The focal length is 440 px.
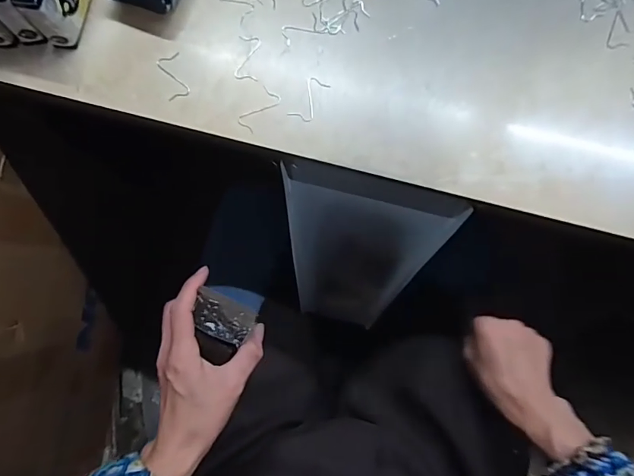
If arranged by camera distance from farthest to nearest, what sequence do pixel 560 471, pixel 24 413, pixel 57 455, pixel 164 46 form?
1. pixel 57 455
2. pixel 24 413
3. pixel 560 471
4. pixel 164 46

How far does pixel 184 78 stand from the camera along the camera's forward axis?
0.32m

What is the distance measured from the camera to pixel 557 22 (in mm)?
346

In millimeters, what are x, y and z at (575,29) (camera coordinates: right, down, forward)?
(201, -164, 346)

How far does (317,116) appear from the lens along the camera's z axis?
326 mm

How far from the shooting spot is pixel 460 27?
0.34 metres

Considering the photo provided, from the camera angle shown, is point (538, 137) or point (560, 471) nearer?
point (538, 137)

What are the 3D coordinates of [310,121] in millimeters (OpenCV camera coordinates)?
(-6, -89, 326)

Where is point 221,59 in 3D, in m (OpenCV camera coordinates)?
(-0.075, -0.139, 0.325)

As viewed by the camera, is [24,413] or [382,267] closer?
[382,267]

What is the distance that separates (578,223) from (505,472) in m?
0.28

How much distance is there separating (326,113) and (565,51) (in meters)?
0.19

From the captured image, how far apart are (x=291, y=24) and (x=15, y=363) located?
44.2 centimetres

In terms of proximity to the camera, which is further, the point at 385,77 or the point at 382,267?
the point at 382,267

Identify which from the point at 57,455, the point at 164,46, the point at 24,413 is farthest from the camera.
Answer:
the point at 57,455

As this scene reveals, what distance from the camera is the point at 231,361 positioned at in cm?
37.5

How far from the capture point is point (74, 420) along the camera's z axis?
62.2cm

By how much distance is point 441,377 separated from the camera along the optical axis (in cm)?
50.8

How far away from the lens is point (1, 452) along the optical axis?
0.46 meters

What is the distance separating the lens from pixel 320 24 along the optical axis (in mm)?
332

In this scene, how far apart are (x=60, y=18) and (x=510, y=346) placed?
1.559ft

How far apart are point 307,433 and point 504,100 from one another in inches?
14.73

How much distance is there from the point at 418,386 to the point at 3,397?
442 mm
